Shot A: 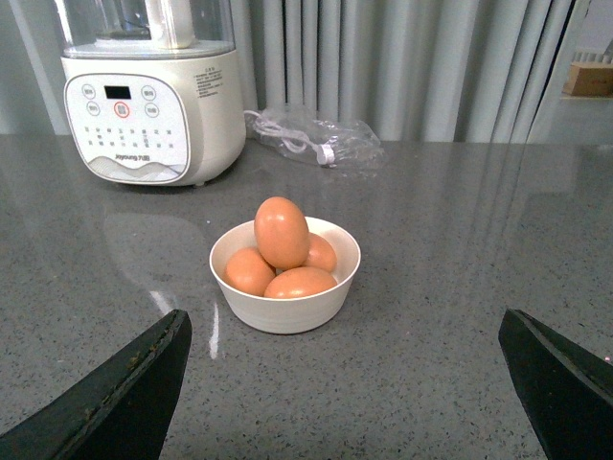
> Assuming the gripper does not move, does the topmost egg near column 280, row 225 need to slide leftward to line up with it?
nope
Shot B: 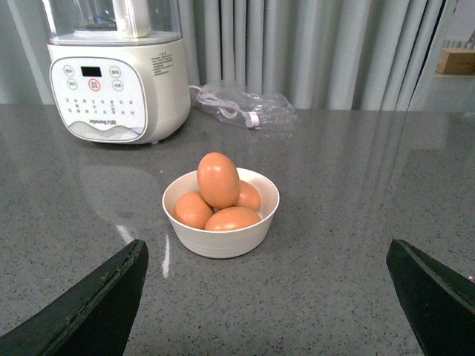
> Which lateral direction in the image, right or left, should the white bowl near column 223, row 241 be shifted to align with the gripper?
right
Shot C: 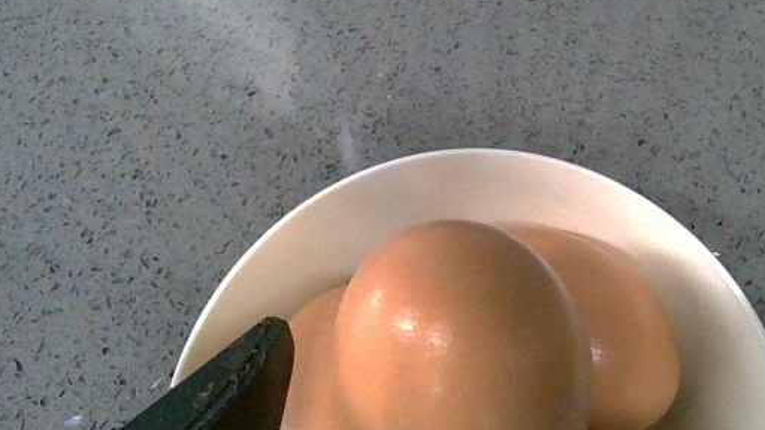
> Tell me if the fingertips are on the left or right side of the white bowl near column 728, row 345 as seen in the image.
left
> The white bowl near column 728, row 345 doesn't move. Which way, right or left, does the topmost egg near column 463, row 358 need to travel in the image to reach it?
right
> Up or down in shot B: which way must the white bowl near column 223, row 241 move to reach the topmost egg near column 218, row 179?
up
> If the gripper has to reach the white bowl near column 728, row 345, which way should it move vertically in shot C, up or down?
down
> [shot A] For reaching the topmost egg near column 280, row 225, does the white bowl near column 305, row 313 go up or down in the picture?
up
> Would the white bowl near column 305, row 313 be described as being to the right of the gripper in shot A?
nope
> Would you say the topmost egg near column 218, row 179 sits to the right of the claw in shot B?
nope
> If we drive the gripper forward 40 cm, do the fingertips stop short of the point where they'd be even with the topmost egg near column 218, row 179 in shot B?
nope
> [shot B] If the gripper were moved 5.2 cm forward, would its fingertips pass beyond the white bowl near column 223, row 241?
nope
